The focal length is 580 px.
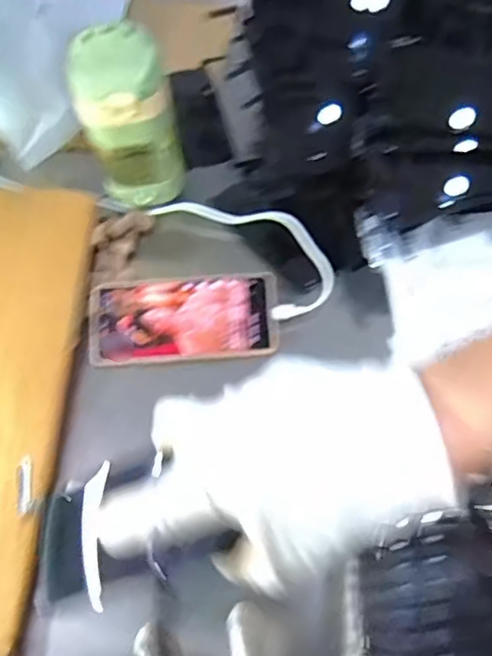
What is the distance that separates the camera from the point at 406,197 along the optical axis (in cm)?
51.7

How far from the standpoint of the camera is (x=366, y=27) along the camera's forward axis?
58.0 cm

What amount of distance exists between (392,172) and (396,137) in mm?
31

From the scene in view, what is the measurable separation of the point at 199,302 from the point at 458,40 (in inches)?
12.22

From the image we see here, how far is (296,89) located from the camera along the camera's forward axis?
19.58 inches

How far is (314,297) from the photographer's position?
0.531m

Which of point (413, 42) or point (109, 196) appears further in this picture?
point (109, 196)

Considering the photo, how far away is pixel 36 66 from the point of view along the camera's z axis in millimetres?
647

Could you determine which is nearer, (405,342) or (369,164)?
(369,164)

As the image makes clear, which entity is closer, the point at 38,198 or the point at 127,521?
the point at 127,521

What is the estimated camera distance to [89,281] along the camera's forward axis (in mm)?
548

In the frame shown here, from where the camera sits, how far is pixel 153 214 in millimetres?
600

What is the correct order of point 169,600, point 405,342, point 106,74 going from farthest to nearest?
point 405,342 > point 106,74 > point 169,600

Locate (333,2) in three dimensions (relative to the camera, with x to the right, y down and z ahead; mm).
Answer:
(85, -314, 574)

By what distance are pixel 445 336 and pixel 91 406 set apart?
343 millimetres

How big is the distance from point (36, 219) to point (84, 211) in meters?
0.046

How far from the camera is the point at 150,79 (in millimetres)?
494

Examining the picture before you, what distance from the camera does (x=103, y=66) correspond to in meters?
0.488

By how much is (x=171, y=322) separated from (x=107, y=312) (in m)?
0.059

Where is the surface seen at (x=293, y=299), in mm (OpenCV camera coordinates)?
(43, -26, 524)

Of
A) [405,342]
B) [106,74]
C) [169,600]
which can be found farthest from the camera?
[405,342]

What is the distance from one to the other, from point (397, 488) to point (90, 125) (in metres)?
0.430

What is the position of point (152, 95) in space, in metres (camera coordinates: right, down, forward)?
(-0.079, -0.197, 0.503)
